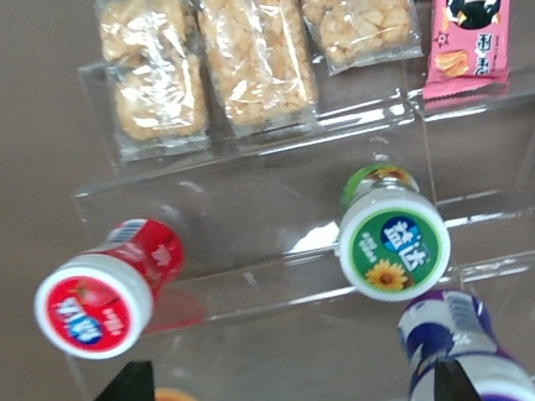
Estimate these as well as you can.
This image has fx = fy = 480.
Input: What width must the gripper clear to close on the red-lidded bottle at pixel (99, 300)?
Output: Around 5.1cm
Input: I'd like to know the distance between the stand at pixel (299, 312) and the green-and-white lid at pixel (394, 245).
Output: Around 15.4cm
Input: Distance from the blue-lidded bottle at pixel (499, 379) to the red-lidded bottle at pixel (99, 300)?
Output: Around 19.3cm
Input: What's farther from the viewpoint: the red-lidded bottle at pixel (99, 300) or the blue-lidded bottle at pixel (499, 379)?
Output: The red-lidded bottle
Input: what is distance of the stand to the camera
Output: Around 36.1cm
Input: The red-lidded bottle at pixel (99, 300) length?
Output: Around 9.4cm
